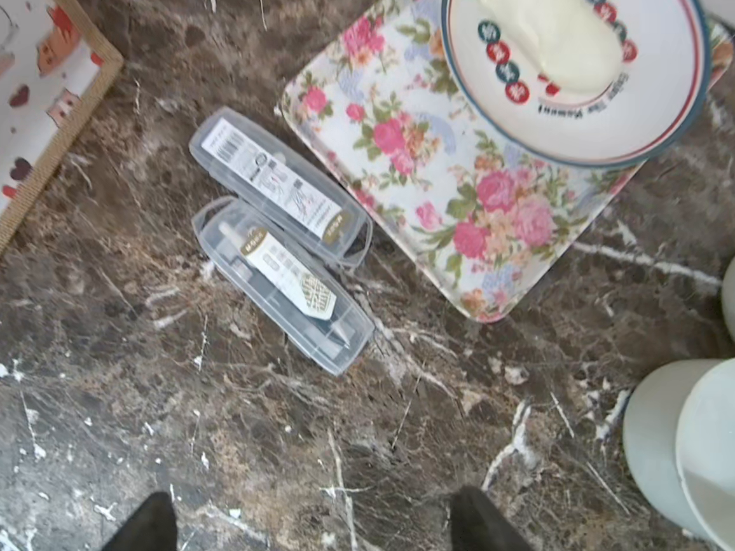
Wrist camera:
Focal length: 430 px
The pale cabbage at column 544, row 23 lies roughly 320mm from the fingertips.
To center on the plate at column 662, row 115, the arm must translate right.
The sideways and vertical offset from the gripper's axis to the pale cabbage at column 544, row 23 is 153mm to the right and 98mm up.
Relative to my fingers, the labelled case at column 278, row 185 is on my left.
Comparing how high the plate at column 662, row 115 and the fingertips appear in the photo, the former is higher.
